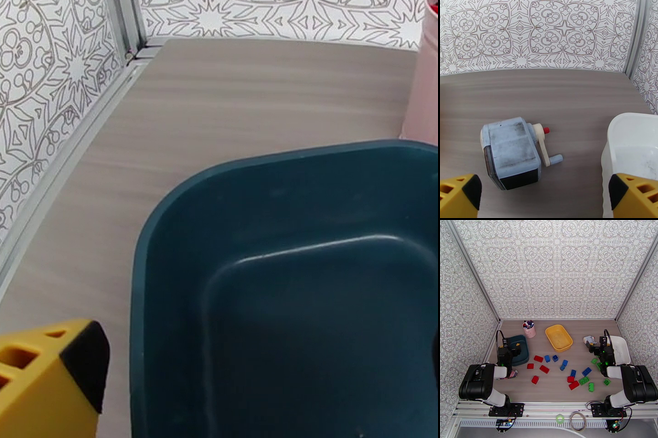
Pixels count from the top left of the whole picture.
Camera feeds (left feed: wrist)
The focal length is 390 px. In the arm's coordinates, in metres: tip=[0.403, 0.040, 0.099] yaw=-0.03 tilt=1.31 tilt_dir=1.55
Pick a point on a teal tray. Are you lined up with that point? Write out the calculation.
Teal tray: at (155, 263)
Going straight down, the gripper lands at: (270, 413)
Error right in the image ≈ -0.047 m
Error up in the image ≈ 0.053 m
Image right, in the arm's axes = (cos(yaw), sin(yaw)) = (cos(-0.03), sin(-0.03)) = (1.000, -0.030)
Image up, in the arm's axes = (-sin(yaw), cos(yaw)) = (0.030, 1.000)
Move = error right × image right + error up × image up = -0.047 × (1.000, -0.030) + 0.053 × (0.030, 1.000) = (-0.045, 0.054) m
Target = tip + move = (0.403, 0.040) + (-0.045, 0.054) = (0.358, 0.094) m
Distance to move = √((-0.045)² + 0.054²) = 0.070 m
Lined up (within 0.02 m)? 0.070 ≥ 0.02, so no
